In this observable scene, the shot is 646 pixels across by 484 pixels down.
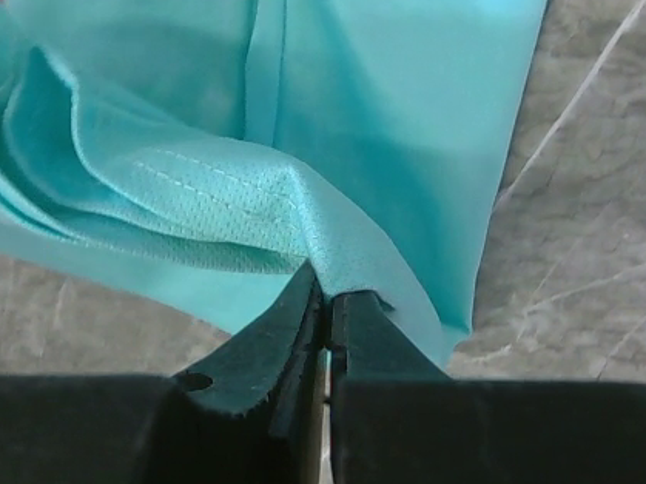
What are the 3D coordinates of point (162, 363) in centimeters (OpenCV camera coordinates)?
(-7.8, 5.9, 30.7)

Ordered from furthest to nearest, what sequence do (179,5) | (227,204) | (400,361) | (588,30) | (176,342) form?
1. (176,342)
2. (179,5)
3. (588,30)
4. (227,204)
5. (400,361)

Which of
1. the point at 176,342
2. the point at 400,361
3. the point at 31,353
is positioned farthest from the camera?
the point at 31,353

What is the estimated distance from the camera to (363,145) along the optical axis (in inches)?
9.17

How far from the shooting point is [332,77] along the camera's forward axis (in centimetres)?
22.6

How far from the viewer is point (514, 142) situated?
231 mm

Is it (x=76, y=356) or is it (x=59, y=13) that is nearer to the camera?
(x=59, y=13)

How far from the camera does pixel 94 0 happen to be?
0.246m

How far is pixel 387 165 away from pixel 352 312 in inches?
5.37

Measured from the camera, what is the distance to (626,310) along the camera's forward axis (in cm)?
24.1

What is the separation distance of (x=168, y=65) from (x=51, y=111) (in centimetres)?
7.8

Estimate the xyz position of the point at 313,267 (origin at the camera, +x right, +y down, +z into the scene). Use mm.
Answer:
(-2, 5, 131)

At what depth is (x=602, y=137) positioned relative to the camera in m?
0.222

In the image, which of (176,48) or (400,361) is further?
(176,48)

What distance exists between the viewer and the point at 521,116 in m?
0.227

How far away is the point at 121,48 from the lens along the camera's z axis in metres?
0.245

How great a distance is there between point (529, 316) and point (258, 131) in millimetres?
135

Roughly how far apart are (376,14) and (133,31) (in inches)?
3.97

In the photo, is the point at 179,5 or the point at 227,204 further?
the point at 179,5

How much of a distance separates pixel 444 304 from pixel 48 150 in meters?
0.157

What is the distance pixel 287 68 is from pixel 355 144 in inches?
1.53

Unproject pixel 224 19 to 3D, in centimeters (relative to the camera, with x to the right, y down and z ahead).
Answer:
(-3.8, -8.7, 23.2)

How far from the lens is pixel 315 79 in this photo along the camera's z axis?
8.94 inches
